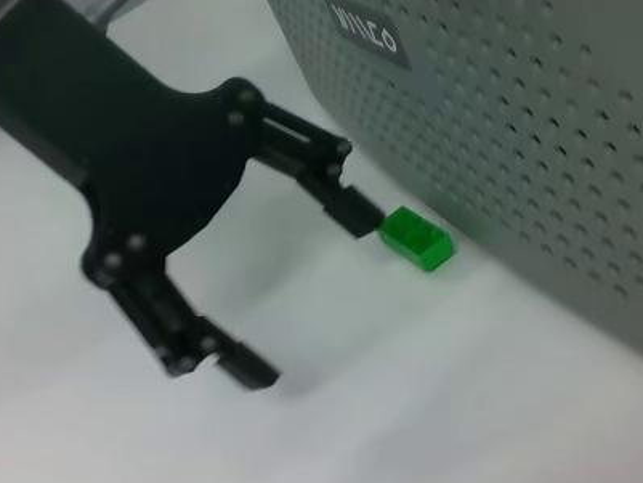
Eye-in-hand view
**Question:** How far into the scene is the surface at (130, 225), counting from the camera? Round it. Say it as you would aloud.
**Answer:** twelve inches

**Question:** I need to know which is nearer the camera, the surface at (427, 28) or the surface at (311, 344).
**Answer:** the surface at (427, 28)

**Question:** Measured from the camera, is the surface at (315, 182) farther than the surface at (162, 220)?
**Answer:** yes

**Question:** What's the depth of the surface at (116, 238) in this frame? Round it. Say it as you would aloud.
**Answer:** twelve inches

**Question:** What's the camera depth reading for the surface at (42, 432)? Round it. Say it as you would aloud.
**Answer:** sixteen inches

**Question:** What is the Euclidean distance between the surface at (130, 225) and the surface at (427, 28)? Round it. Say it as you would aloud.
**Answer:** four inches

